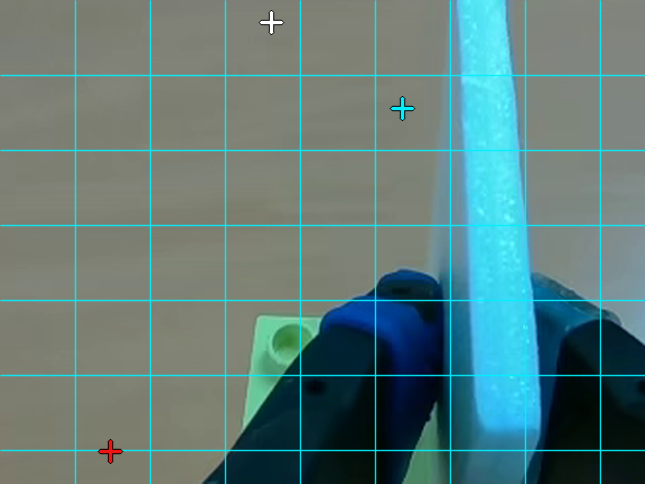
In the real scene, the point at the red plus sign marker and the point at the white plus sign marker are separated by 19.5 centimetres, point to point.
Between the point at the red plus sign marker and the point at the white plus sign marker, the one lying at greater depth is the point at the white plus sign marker.
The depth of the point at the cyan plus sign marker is 30.1 centimetres.
